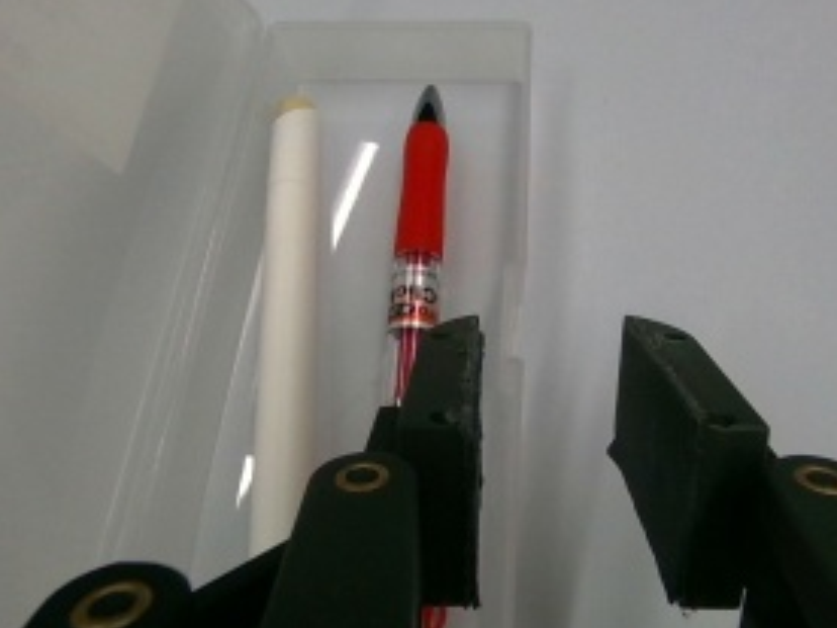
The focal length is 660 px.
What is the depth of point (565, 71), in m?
0.19
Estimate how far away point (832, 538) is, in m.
0.06
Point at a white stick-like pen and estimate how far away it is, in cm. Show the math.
Pixel: (286, 338)
Endpoints: (263, 325), (314, 327)
Apparent size = √((314 − 263)² + (327 − 325)²) = 51 px
Real size ≈ 1.2 cm
Distance from the camera = focal length × real size / apparent size = 660 × 1.2 / 51 = 15.5 cm
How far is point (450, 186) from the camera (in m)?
0.18
